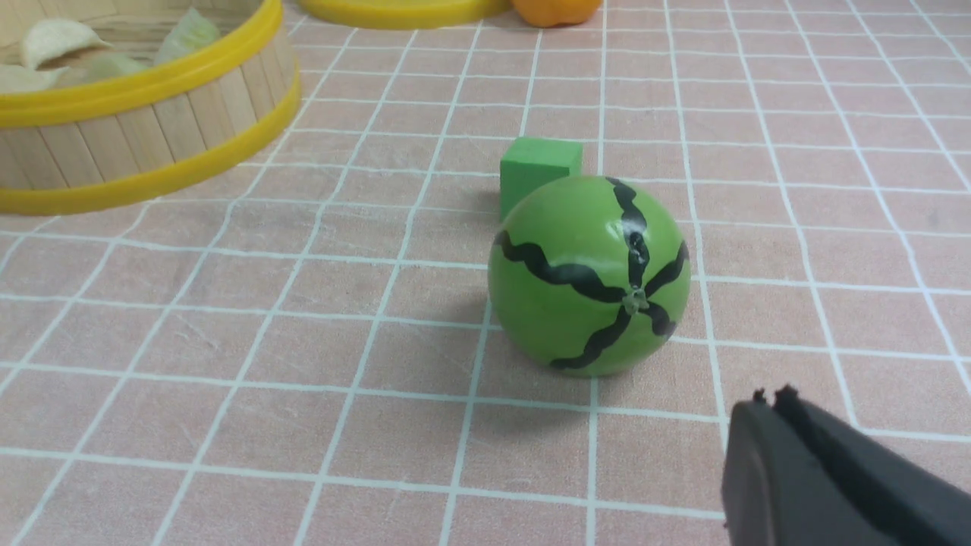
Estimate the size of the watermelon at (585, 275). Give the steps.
Physical size ≈ 7.5 cm
Opposite edges: (489, 269), (689, 282)
Size in the image = √((689 − 489)² + (282 − 269)²) = 200 px
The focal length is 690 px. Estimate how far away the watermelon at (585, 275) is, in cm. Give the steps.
Depth = focal length × physical size ÷ size in the image = 690 × 7.5 ÷ 200 = 25.9 cm
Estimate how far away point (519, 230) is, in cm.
25.5
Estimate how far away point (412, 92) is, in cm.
47.0
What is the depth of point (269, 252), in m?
0.348
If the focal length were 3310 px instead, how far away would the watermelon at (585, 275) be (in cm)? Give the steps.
Depth = focal length × physical size ÷ size in the image = 3310 × 7.5 ÷ 200 = 124.1 cm
